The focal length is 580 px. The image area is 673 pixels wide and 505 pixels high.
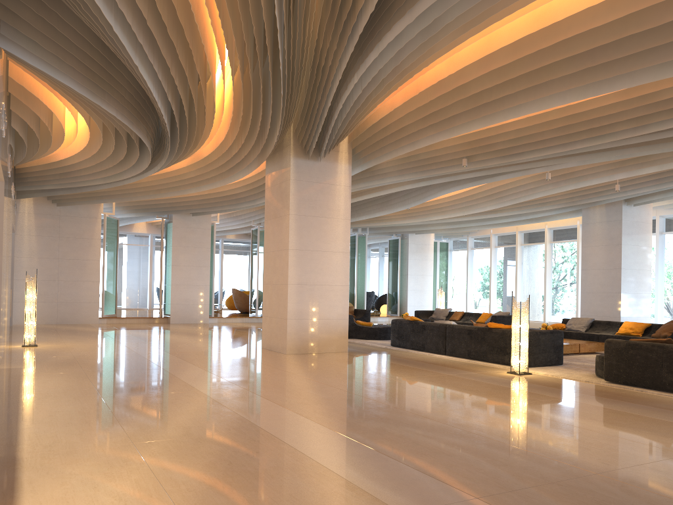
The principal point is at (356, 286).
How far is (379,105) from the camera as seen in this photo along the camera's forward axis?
9023 mm

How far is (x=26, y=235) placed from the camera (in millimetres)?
16974

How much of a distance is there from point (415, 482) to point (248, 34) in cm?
523

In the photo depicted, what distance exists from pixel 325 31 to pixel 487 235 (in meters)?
17.4

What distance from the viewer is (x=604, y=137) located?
8937mm

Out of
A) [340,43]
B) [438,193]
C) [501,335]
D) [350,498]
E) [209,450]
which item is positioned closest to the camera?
[350,498]

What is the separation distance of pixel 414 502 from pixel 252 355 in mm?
7283

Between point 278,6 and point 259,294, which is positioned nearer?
point 278,6

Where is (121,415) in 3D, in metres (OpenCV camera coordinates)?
(-2.09, 1.14, 5.17)

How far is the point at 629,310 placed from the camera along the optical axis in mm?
15105

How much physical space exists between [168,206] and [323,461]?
16.0 m

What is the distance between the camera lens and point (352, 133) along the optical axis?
10.7 metres

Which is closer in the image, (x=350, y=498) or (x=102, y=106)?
(x=350, y=498)

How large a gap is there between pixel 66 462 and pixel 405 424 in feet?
8.60

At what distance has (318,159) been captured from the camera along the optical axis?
10.7m

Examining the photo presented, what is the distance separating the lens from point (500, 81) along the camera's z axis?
7.20m

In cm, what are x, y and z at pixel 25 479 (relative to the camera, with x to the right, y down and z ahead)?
(-193, 113, 341)

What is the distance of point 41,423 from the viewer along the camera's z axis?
479 cm

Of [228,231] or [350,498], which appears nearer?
[350,498]

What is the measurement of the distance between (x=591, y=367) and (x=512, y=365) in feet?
4.30

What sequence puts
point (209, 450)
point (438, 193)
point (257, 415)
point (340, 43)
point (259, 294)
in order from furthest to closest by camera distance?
point (259, 294) > point (438, 193) > point (340, 43) > point (257, 415) > point (209, 450)

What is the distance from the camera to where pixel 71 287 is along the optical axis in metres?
17.6

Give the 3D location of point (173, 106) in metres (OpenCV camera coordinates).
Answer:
(-2.52, -2.48, 8.04)
